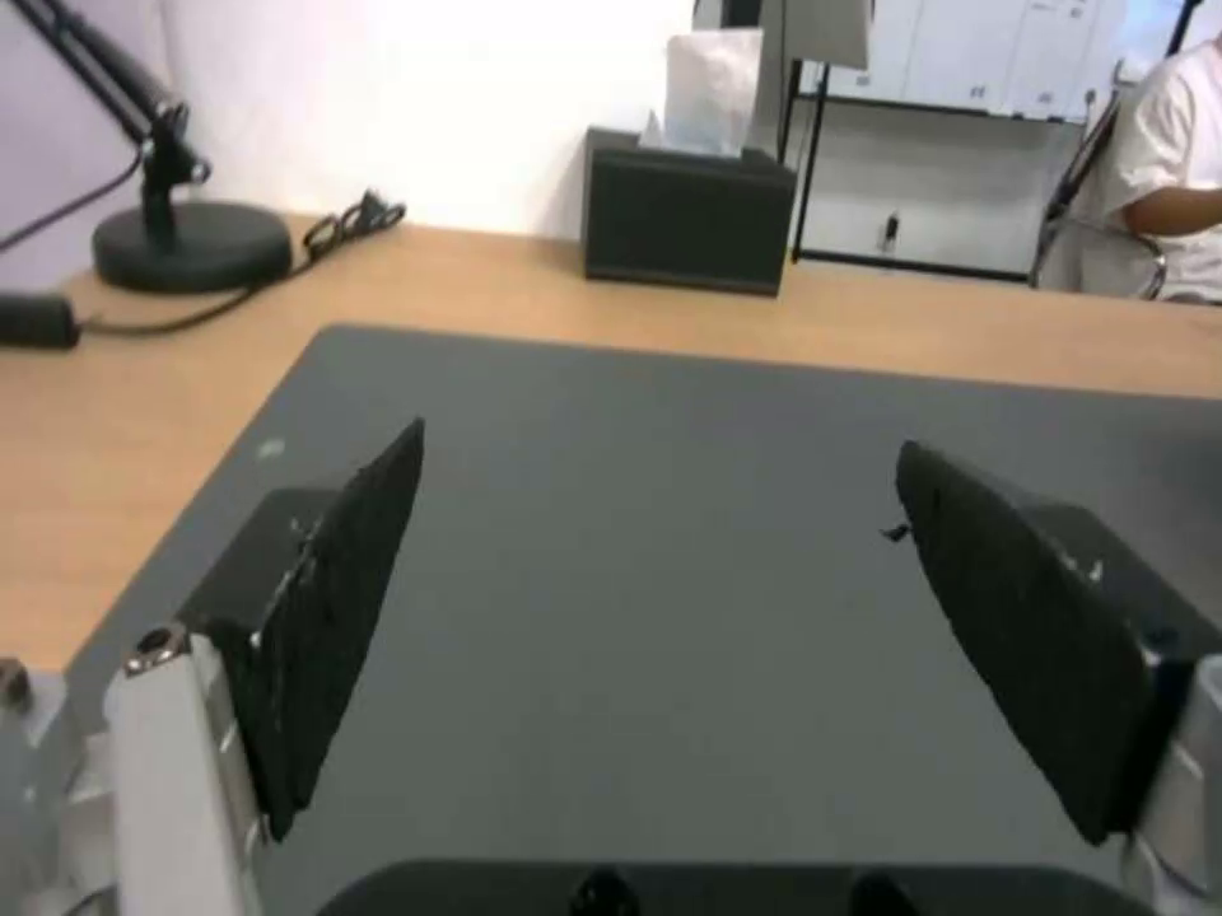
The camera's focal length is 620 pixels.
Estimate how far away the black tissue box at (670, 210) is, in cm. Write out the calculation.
Actual span: about 20.8 cm
Opposite edges: (584, 202), (789, 222)
Span in pixels = sqrt((789 - 584)^2 + (222 - 202)^2) = 206 px
Depth = focal length * actual span / span in pixels = 620 * 20.8 / 206 = 62.6 cm
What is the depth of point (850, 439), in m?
0.438
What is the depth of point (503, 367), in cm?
46.0
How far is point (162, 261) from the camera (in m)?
0.495
